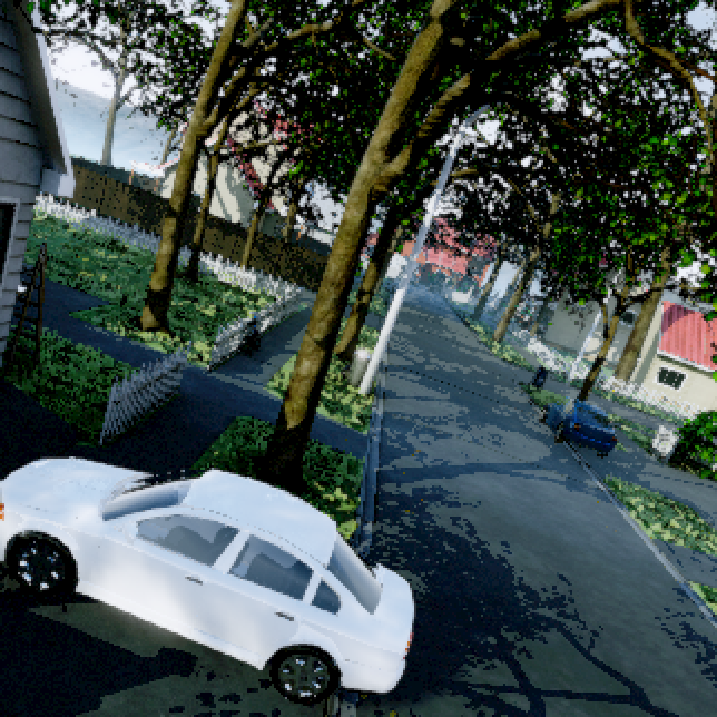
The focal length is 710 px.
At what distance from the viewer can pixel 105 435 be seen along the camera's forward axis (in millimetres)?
10684

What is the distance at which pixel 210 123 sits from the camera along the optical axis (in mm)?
17212

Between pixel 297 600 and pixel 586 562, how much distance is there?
8.90m

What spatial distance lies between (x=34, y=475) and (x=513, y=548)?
8828 mm

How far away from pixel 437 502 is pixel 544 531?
2.45 metres

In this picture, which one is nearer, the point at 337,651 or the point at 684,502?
the point at 337,651

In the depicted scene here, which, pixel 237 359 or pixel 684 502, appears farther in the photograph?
pixel 684 502

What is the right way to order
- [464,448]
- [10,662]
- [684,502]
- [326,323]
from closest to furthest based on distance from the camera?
[10,662]
[326,323]
[464,448]
[684,502]

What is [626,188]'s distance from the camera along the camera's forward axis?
1074 centimetres

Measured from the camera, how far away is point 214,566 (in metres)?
6.47

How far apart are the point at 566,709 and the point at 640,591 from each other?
5647 mm

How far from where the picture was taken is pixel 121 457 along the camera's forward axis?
10.4 meters

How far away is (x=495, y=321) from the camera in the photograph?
252 ft

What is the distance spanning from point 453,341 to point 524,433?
67.2 feet

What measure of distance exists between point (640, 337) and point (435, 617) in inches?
1704

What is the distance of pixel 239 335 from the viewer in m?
19.6

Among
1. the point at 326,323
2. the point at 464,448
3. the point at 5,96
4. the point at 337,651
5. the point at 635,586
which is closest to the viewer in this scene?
the point at 337,651

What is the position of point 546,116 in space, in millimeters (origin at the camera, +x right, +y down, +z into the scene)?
(2485, -3131, 10204)

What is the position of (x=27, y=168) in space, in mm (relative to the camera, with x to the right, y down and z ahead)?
(-4471, -2489, 9801)

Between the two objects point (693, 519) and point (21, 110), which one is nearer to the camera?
point (21, 110)

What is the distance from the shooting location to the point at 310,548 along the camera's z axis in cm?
675

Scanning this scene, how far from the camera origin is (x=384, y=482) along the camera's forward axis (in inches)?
555

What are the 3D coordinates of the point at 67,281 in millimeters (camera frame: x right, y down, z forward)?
(-8424, -2088, 20635)
